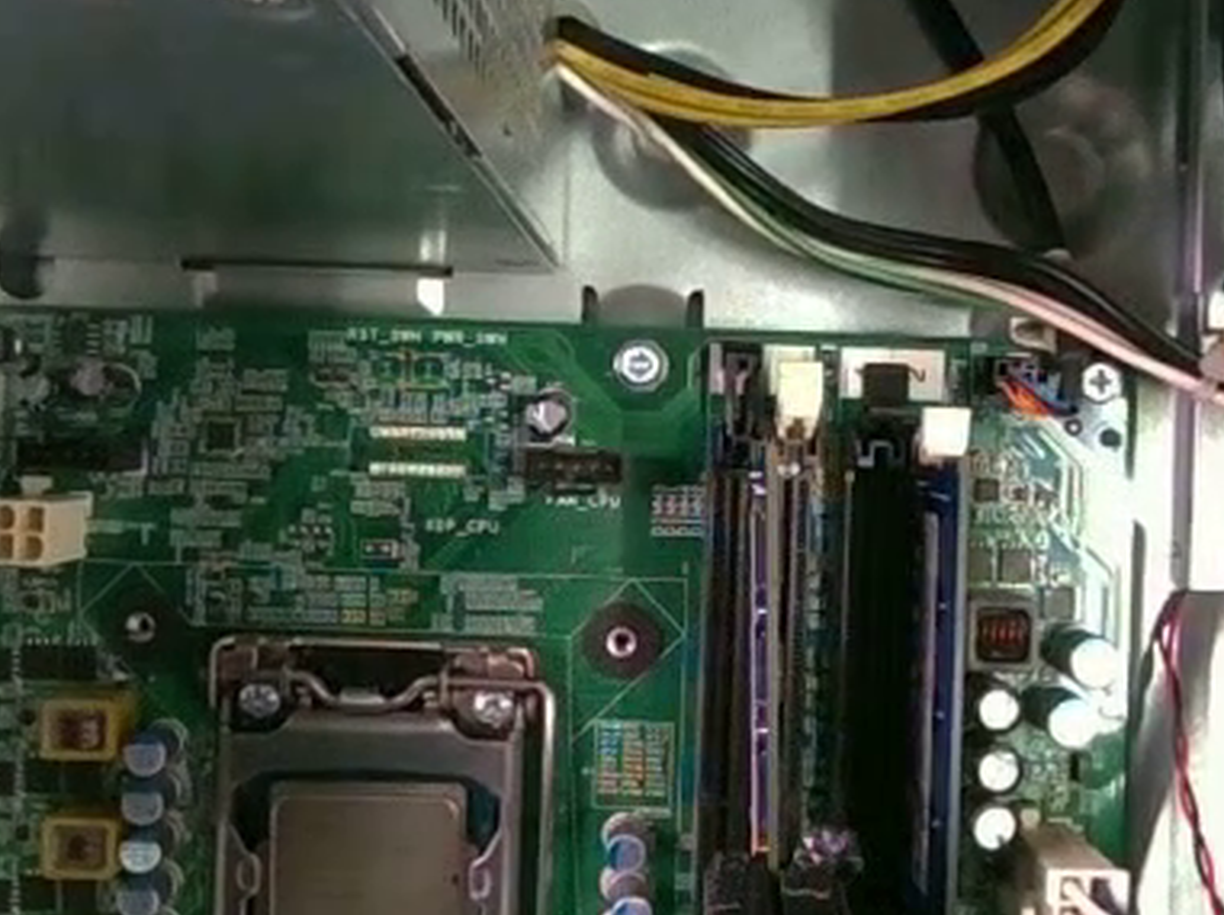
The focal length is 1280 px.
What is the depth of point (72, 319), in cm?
20.0
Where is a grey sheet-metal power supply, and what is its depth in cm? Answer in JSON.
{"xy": [62, 11], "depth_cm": 7.5}
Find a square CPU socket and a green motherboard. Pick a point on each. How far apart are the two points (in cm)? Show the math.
Square CPU socket: at (354, 881), depth ≈ 19.3 cm
Green motherboard: at (159, 460), depth ≈ 20.0 cm
Difference across the image ≈ 7.2 cm
Depth difference = 20.0 - 19.3 = 0.7 cm
Total distance = √(difference across the image² + depth difference²) = √(7.2² + 0.7²) = 7.2 cm
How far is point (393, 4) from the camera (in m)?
0.082
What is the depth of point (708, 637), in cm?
19.8
